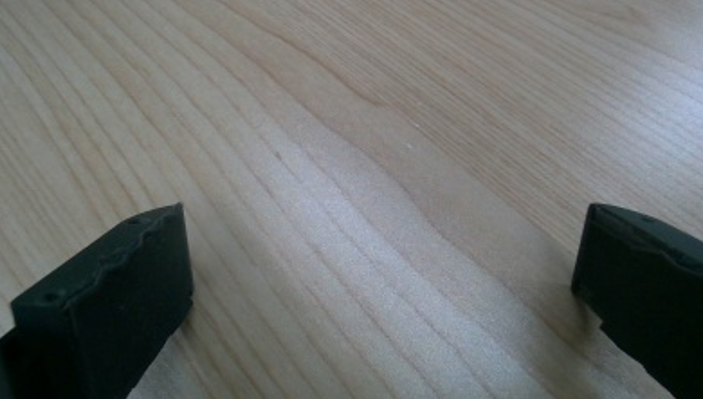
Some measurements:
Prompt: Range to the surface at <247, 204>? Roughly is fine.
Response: Roughly 4 in.

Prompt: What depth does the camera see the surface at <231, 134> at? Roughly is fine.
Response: 5 in from the camera.

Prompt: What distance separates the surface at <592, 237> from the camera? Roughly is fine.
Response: Around 3 in.

